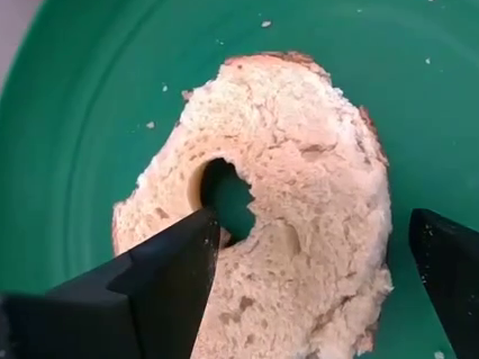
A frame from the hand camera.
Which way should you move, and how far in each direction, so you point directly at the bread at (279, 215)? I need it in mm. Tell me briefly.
It needs 12 millimeters left and 9 millimeters up.
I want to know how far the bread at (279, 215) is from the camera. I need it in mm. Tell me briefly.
97 millimeters or so.
